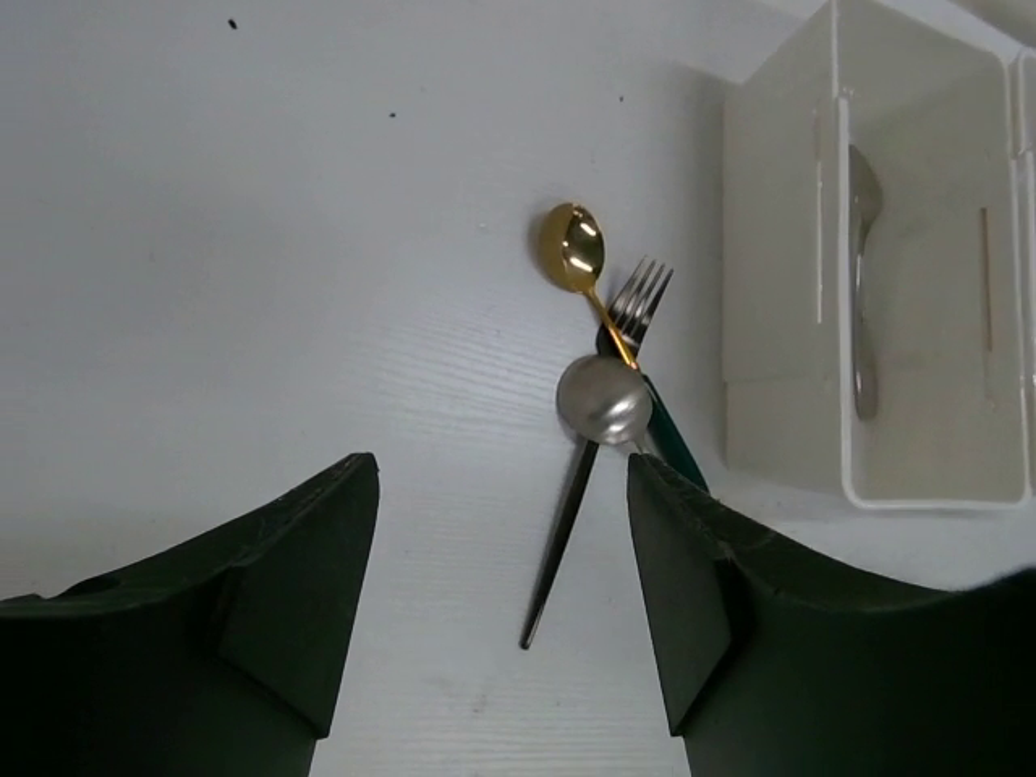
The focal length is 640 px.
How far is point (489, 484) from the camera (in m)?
0.321
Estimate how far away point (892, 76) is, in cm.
38.1
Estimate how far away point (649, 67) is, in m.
0.381
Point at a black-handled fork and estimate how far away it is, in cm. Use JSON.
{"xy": [638, 298], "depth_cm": 35.9}
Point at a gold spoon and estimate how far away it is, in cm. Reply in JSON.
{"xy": [570, 235], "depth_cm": 32.8}
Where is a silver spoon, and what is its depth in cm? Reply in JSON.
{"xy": [602, 395], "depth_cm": 33.5}
